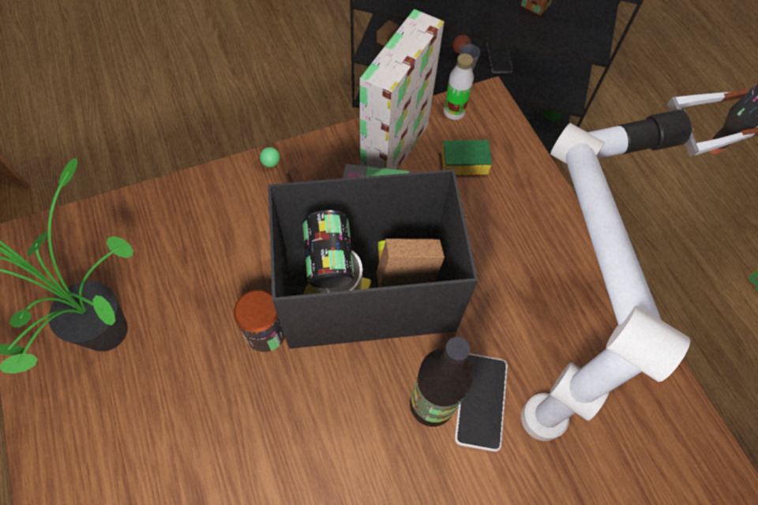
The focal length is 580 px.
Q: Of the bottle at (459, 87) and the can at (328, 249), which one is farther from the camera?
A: the bottle
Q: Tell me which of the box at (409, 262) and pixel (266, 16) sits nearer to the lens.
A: the box at (409, 262)
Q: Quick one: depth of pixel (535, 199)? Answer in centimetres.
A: 118.9 centimeters
